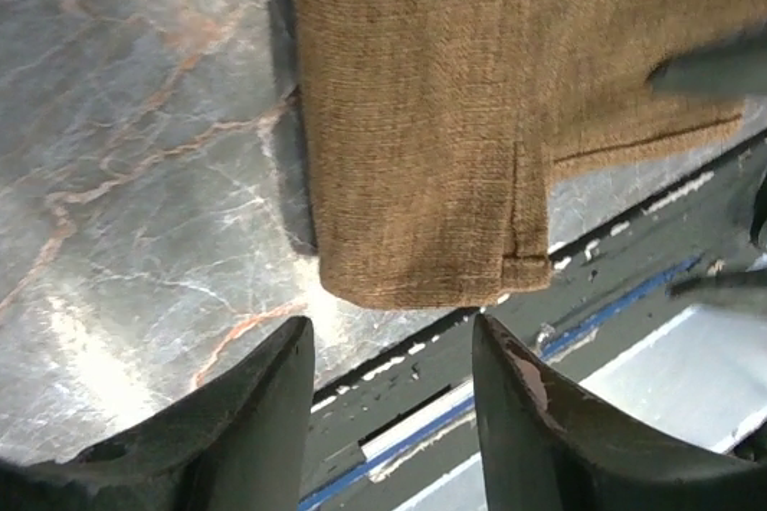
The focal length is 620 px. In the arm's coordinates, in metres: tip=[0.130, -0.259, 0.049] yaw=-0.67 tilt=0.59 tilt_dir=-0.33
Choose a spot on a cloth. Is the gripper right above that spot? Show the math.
Cloth: at (492, 15)
Where the gripper would land: (343, 274)
Error right in the picture: about 0.041 m
Error up in the picture: about 0.061 m
Picture right, in the arm's axes = (cos(yaw), sin(yaw)) = (cos(-0.67), sin(-0.67)) = (0.784, -0.621)
Picture up, in the arm's axes = (-sin(yaw), cos(yaw)) = (0.621, 0.784)
Move = error right * picture right + error up * picture up = 0.041 * (0.784, -0.621) + 0.061 * (0.621, 0.784) = (0.070, 0.022) m
Target = tip + move = (0.130, -0.259) + (0.070, 0.022) = (0.200, -0.237) m
Length of the move = sqrt(0.070^2 + 0.022^2) = 0.073 m
Lined up (within 0.02 m)? 0.073 >= 0.02, so no
